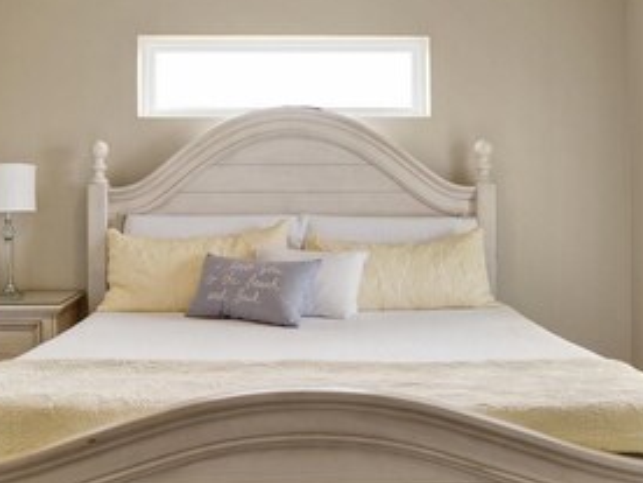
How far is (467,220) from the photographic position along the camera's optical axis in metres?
3.97

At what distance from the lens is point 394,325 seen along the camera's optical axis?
124 inches

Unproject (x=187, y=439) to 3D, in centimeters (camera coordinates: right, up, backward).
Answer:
(-29, -42, -182)

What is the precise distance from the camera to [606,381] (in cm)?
211

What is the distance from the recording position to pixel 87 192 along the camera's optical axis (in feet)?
13.1

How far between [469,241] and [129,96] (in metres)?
1.78

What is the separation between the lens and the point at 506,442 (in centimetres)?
184

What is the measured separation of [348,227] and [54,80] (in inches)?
63.5

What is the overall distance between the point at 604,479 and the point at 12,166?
9.41ft

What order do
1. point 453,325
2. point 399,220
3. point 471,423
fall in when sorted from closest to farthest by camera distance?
point 471,423
point 453,325
point 399,220

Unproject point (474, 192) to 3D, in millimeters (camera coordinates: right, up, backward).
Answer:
(728, 239, -3996)

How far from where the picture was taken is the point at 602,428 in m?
1.92

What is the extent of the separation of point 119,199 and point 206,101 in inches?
25.9

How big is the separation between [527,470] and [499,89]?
2.61 meters

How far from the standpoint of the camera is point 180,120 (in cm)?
405

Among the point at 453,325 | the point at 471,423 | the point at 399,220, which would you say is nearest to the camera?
the point at 471,423

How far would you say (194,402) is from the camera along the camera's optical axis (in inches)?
70.9

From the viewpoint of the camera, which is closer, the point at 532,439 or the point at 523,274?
the point at 532,439

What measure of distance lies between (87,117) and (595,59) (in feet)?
8.33

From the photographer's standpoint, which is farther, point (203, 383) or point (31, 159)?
point (31, 159)

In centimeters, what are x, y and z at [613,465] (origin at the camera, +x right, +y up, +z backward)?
(63, -48, -185)

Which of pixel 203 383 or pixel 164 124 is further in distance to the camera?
pixel 164 124

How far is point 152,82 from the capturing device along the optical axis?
13.4 feet
